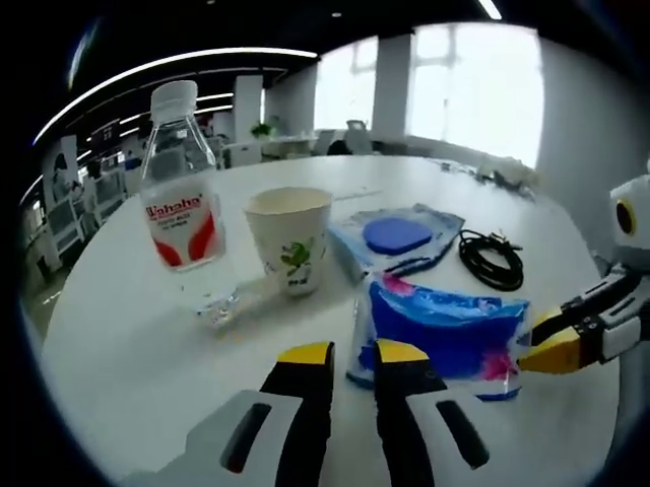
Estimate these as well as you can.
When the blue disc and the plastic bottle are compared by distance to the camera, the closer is the plastic bottle.
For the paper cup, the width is 6 cm.
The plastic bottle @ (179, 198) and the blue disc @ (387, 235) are 23 cm apart.
